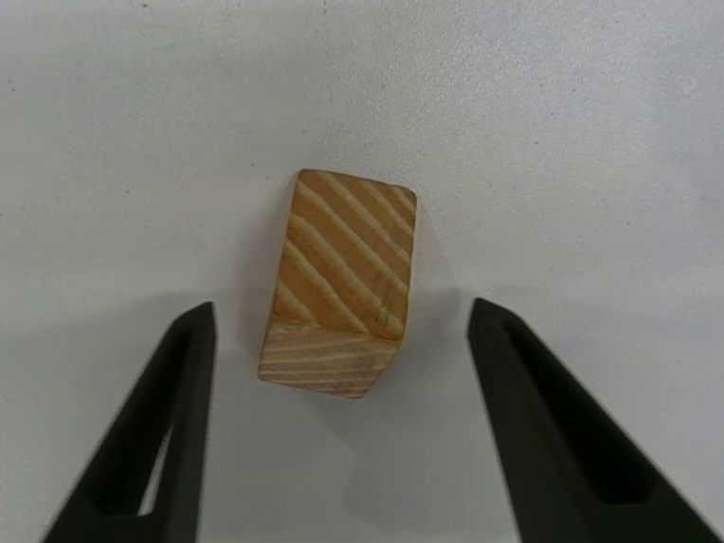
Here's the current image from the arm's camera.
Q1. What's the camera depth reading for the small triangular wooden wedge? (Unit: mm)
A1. 116

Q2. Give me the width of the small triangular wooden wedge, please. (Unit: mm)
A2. 26

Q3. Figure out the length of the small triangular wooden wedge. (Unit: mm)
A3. 47

